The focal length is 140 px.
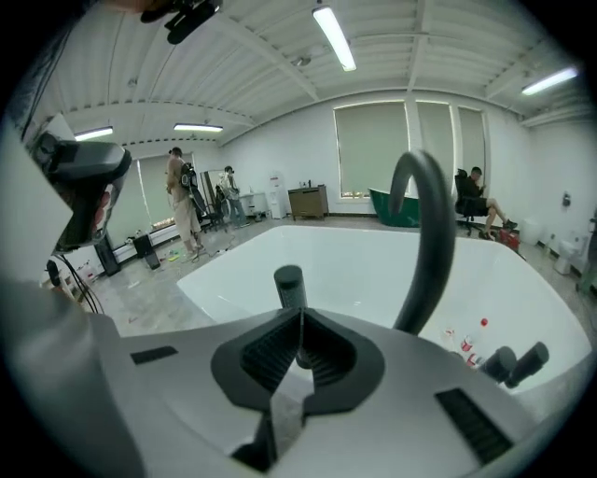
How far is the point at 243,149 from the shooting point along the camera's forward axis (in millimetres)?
4003

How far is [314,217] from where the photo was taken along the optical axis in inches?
146.40

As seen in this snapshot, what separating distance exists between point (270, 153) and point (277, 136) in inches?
20.19

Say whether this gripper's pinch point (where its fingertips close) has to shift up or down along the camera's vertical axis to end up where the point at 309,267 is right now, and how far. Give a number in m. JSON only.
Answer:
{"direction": "down", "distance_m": 0.153}

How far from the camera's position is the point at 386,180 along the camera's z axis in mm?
2814

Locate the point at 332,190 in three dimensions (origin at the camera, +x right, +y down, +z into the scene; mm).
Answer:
(798, -1193, 3412)

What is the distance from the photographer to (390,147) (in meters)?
2.483

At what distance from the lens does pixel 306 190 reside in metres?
3.126

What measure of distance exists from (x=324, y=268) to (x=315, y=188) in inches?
97.34

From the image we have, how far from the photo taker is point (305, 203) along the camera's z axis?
10.720 feet

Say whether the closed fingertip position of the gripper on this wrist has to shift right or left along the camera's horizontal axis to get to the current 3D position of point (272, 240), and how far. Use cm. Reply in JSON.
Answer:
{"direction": "left", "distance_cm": 18.0}

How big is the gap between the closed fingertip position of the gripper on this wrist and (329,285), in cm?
88.7

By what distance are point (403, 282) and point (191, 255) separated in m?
2.999

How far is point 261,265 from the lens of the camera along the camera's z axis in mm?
812

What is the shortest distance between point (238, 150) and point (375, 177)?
432.9 cm

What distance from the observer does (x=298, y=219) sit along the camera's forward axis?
11.850 feet

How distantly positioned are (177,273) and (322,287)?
2085 millimetres

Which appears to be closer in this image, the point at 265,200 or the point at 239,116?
the point at 239,116

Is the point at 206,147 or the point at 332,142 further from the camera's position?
the point at 206,147

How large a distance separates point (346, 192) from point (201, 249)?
3502 mm

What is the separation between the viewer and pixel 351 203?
331.5 cm

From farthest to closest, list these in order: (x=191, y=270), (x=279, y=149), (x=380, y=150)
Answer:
(x=279, y=149) → (x=380, y=150) → (x=191, y=270)

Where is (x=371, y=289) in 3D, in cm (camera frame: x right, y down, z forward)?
(44.2, 32.3, 79.9)

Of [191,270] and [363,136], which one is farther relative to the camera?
[363,136]

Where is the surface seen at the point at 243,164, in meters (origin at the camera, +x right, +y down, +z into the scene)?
(-1.911, -2.461, 4.231)

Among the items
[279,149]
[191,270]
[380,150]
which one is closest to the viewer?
[191,270]

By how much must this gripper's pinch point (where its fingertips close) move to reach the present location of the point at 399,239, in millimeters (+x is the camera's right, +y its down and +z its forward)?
(562, -46, 592)
